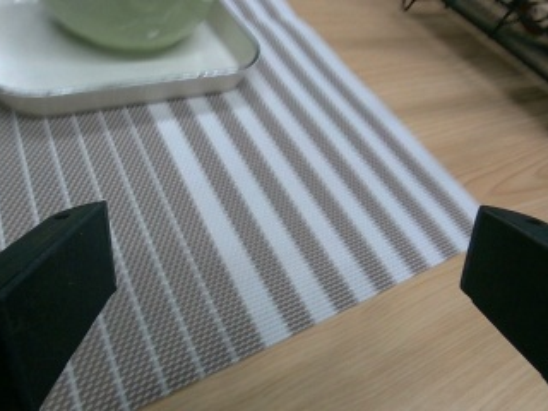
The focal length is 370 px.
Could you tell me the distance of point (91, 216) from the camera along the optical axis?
3.13 inches

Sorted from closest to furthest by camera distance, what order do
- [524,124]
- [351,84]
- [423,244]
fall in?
[423,244] → [351,84] → [524,124]

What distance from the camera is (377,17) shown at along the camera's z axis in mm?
345

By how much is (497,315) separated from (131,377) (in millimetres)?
108

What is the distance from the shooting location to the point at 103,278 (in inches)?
3.36

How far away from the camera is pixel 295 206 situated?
181mm

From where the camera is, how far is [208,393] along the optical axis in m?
0.12

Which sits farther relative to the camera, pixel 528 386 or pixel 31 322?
pixel 528 386

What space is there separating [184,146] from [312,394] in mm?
127

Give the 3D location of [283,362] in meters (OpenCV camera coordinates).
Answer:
(0.003, 0.057, 0.135)

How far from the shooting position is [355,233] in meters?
0.18

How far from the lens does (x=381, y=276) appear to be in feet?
0.55

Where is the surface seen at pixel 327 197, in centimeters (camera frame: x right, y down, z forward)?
(2.7, -0.4, 19.0)

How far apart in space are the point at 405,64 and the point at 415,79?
0.067 ft

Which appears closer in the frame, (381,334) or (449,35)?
(381,334)

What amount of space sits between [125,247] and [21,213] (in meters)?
0.04

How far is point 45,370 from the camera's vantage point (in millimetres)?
63

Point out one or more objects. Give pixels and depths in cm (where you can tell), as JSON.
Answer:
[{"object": "rack", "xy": [542, 59]}, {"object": "mat", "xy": [233, 213], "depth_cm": 17.0}, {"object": "tray", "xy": [103, 81]}]
